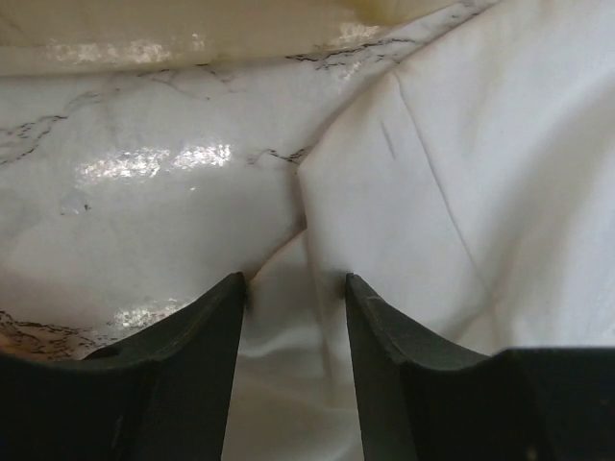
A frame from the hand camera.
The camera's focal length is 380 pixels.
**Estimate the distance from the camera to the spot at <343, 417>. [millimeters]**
166 mm

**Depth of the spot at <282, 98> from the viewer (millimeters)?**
137 mm

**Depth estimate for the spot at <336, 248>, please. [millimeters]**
146 mm

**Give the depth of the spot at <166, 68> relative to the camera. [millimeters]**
130 mm

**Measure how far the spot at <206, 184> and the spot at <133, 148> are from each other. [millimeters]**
29 mm

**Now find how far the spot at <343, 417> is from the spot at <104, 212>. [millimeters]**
131 mm

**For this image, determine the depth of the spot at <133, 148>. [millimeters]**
136 mm

